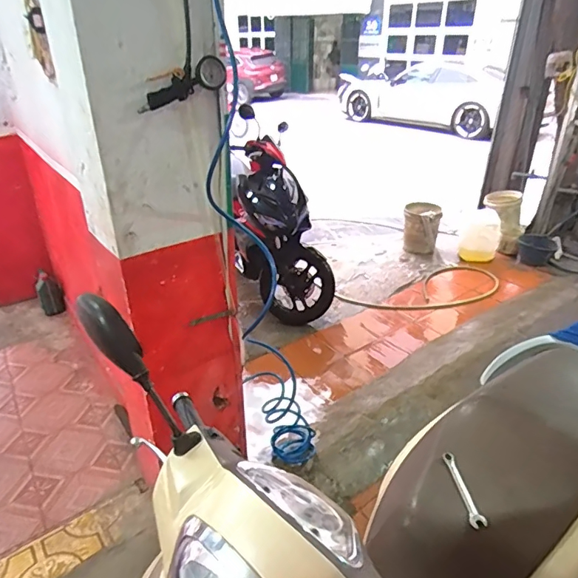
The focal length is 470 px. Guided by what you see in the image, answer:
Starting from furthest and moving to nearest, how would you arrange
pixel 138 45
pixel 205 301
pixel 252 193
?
pixel 252 193 > pixel 205 301 > pixel 138 45

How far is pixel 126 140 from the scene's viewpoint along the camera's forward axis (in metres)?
1.086

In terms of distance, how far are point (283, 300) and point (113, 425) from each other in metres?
1.273

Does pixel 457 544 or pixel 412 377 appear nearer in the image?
pixel 457 544

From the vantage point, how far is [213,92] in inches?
45.53

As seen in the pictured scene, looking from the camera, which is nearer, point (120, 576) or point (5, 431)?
point (120, 576)

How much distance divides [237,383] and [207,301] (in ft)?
1.200

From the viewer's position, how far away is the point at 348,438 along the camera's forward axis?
2.020m

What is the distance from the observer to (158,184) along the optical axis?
1.179 m

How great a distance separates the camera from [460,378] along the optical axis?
2369 millimetres

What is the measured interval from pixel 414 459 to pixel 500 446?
19.1 centimetres

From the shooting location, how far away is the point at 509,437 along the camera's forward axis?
105.1cm

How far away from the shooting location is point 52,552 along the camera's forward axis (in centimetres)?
158.7

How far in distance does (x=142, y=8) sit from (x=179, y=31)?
87 mm

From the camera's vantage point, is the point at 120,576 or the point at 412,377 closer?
the point at 120,576

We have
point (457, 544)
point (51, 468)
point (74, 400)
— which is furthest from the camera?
point (74, 400)

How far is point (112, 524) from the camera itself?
1695mm

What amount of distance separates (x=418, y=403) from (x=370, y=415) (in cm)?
26.9

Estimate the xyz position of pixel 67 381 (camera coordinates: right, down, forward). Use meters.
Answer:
(-1.136, 0.476, 2.393)

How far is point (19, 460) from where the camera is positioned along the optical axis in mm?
1955

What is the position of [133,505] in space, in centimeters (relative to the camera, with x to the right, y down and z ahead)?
(-59.0, 82.0, 176.8)

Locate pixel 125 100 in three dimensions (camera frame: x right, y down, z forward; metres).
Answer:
(-0.372, -0.427, 1.059)

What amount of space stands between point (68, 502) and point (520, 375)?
1666 millimetres
